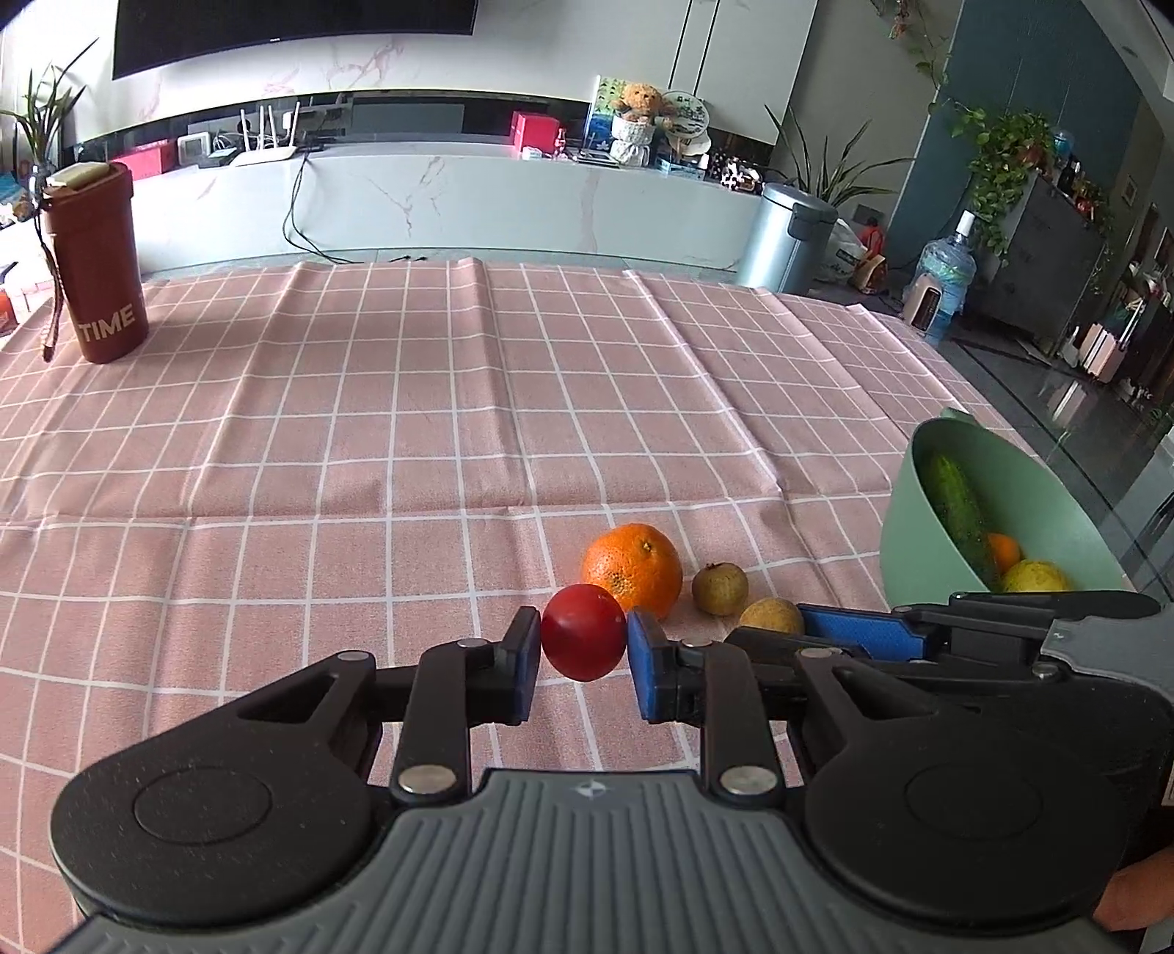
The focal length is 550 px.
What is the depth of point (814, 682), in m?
0.084
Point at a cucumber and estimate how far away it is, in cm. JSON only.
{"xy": [947, 488], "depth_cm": 28.3}
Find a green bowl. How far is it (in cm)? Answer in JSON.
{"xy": [1025, 501], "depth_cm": 30.4}
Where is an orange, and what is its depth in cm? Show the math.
Pixel: (633, 561)
Opposite edges: (597, 539), (677, 596)
Size in pixels = √((677 - 597)² + (596 - 539)²) = 98 px
True size ≈ 4.3 cm
Distance from the camera = focal length × true size / size in pixels = 550 × 4.3 / 98 = 24.1 cm
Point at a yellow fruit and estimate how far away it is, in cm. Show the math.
Pixel: (719, 588)
Opposite edges: (692, 594), (748, 586)
Size in pixels = √((748 - 692)² + (594 - 586)²) = 57 px
True size ≈ 2.7 cm
Distance from the camera = focal length × true size / size in pixels = 550 × 2.7 / 57 = 26.1 cm
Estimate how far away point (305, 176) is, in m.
1.232
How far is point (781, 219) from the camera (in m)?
1.420
